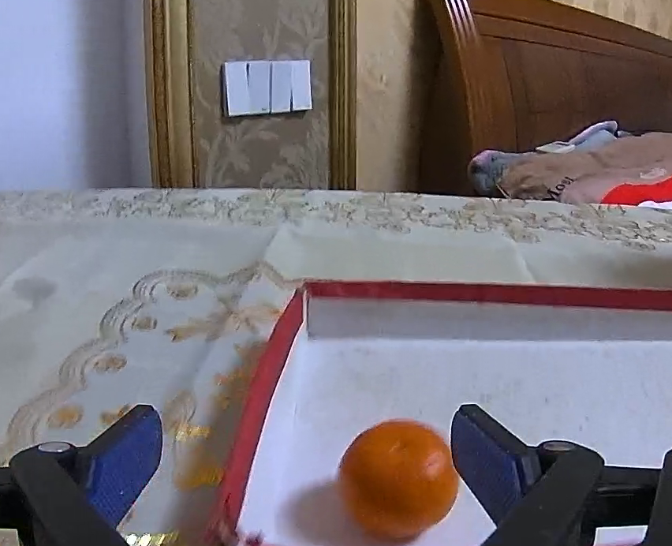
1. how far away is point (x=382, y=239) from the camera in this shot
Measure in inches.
20.2 in
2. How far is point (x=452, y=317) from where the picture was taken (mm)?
335 mm
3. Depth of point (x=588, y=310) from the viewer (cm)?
33.2 cm
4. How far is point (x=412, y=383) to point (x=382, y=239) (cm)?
22.8 cm
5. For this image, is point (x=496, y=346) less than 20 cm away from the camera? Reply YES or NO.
NO
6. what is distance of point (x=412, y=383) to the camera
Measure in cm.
30.1 cm
